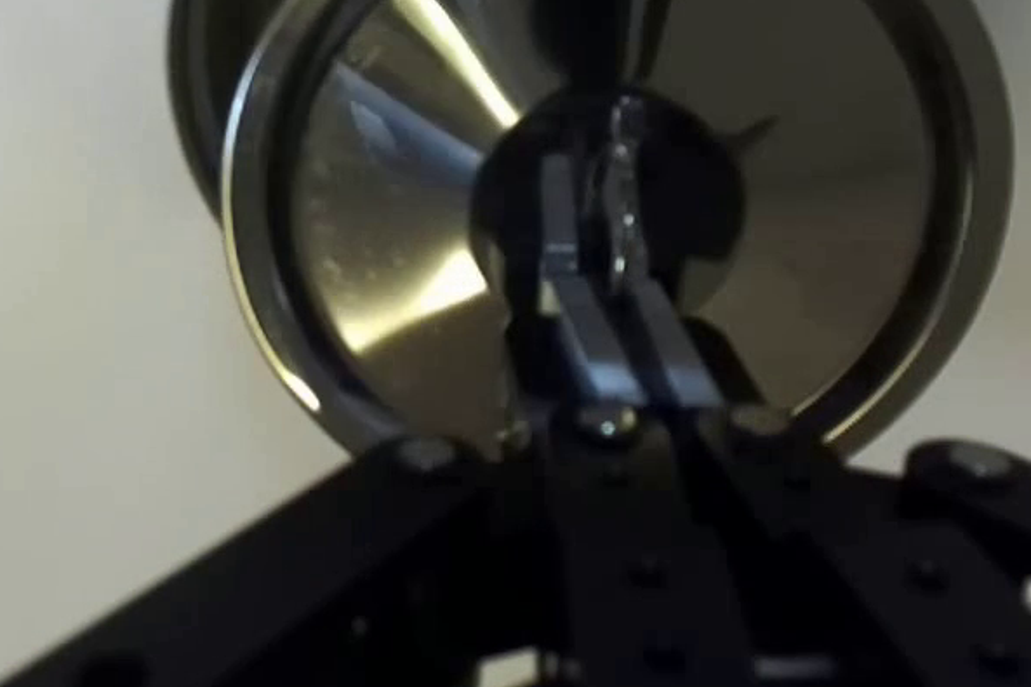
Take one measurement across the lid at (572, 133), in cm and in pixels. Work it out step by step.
Physical span ≈ 10.6 cm
Edges: (228, 131), (1009, 136)
Span in the image = √((1009 - 228)² + (136 - 131)²) = 781 px
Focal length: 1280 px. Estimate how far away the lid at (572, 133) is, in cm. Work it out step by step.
Distance from the camera = focal length × physical span / span in the image = 1280 × 10.6 / 781 = 17.4 cm
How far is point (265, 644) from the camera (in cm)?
9.4
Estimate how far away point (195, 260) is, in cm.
24.6
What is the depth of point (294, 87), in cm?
17.3
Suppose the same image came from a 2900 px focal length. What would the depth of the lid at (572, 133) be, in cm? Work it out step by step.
Distance from the camera = focal length × physical span / span in the image = 2900 × 10.6 / 781 = 39.4 cm
